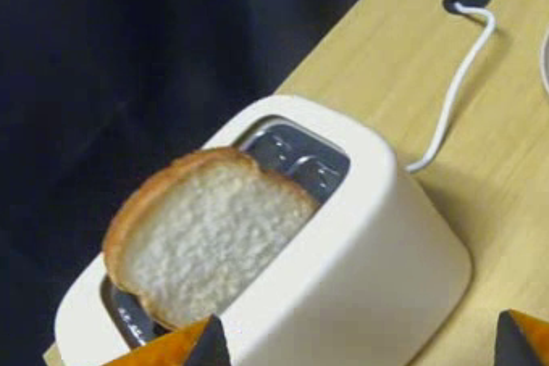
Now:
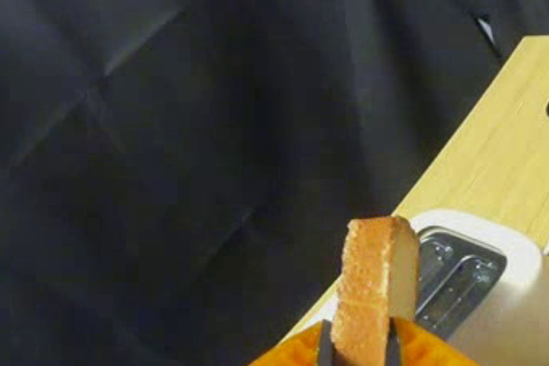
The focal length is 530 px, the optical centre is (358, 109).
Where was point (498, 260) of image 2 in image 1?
[340, 164]
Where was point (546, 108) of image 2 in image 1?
[442, 0]
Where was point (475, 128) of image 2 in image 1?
[361, 20]
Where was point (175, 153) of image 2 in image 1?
[46, 41]
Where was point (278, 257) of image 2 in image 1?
[153, 155]
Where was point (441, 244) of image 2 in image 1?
[282, 139]
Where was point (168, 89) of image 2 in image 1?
out of view
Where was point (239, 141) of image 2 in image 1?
[115, 28]
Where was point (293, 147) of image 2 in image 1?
[173, 37]
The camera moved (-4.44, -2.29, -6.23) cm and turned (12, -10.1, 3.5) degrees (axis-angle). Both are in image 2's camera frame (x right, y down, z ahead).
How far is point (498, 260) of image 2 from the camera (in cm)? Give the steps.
Same point in image 1: (340, 164)
Lens distortion: too large to triangulate
Depth ≈ 28.8 cm
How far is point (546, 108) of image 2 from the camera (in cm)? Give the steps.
Same point in image 1: (442, 0)
Lens distortion: too large to triangulate
Depth ≈ 64.1 cm
